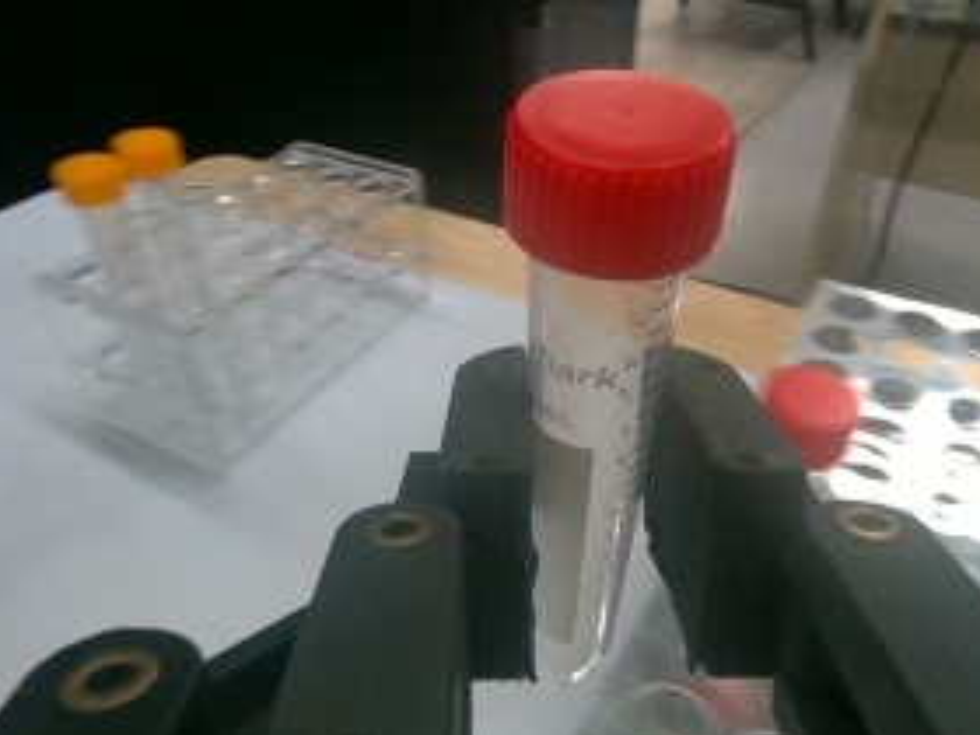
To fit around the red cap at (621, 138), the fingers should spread 0.018m.
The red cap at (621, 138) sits 0.057m from the camera.
